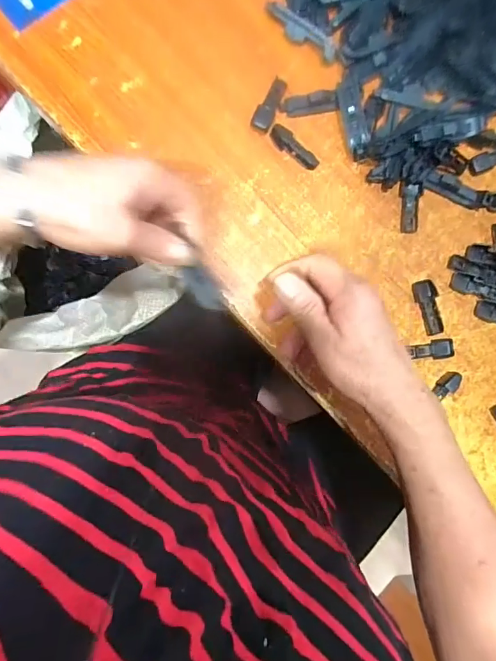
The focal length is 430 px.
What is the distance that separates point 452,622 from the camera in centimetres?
26.6

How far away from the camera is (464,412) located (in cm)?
39.7

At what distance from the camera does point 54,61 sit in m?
0.370

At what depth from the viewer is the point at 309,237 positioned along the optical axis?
389 millimetres

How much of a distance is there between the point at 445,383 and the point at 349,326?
6.40 inches

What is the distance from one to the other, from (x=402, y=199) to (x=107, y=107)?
0.914 feet

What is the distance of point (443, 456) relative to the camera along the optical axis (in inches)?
10.61

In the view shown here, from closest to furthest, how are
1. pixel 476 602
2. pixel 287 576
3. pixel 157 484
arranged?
pixel 157 484 < pixel 287 576 < pixel 476 602

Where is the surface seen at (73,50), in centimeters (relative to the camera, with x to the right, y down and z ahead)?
(-15.1, -24.3, 37.2)

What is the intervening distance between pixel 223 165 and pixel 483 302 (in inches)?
10.65

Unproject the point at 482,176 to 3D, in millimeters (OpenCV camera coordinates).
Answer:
(226, -148, 412)

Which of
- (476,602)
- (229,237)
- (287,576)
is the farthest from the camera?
(229,237)

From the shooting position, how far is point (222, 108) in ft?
1.248

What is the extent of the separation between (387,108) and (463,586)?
389mm

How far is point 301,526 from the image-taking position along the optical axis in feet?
0.839

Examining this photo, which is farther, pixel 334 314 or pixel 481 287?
pixel 481 287

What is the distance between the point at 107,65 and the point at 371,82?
237 mm

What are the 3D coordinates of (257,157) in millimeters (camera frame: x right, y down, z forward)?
(8, -156, 387)

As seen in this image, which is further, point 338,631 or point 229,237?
point 229,237

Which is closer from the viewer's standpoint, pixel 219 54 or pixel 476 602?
pixel 476 602

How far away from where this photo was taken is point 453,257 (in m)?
0.401

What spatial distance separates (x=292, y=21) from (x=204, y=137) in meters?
0.134

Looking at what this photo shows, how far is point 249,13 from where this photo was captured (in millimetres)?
385
